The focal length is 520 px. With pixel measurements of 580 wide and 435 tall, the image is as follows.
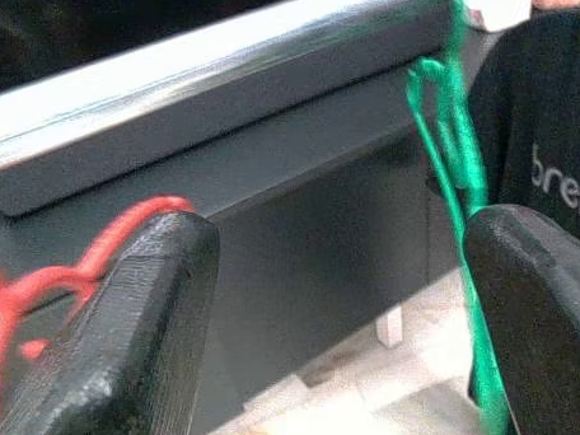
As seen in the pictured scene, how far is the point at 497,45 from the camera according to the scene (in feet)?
1.57

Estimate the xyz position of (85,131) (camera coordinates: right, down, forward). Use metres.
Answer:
(-0.070, -0.030, 0.179)

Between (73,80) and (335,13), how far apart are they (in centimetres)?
10.4

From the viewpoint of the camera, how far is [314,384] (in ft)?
3.31

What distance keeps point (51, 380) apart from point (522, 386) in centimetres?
6.7

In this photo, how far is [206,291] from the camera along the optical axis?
0.298 ft

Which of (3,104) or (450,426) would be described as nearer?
(3,104)

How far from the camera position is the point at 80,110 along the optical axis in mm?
172

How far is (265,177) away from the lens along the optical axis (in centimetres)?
63.0

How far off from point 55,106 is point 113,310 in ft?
0.41

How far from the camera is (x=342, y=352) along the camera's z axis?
1061mm

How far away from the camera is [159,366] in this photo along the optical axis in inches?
2.56

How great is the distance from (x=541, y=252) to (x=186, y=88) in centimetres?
14.7

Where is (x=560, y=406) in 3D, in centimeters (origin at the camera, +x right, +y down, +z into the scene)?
(3.6, 2.5, 6.9)

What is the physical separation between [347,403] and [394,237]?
0.36 meters

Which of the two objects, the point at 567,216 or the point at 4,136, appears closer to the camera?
the point at 4,136

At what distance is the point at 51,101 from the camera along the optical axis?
16.7 centimetres

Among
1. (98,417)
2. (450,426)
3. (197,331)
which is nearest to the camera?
(98,417)

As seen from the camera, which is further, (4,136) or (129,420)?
(4,136)

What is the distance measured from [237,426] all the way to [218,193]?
1.774ft

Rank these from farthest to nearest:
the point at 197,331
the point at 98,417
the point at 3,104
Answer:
1. the point at 3,104
2. the point at 197,331
3. the point at 98,417

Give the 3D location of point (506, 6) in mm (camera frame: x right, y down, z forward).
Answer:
(394, -383, 915)

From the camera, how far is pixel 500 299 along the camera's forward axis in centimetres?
8.8
